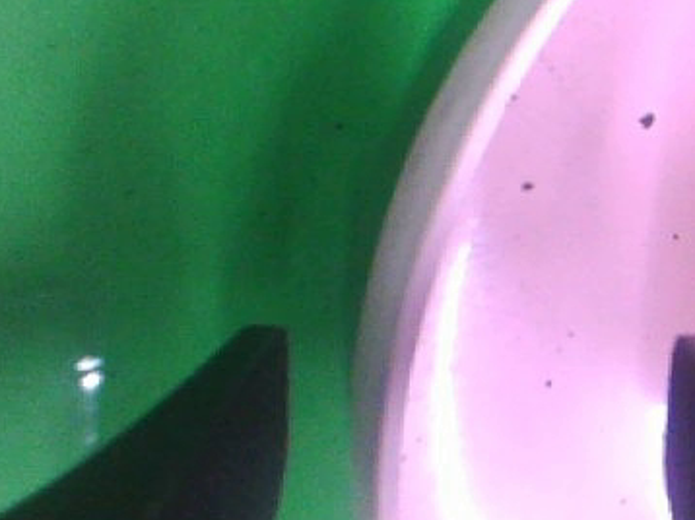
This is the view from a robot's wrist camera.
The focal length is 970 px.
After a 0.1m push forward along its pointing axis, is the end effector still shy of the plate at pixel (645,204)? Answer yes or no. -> No
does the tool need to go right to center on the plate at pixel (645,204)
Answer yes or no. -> Yes
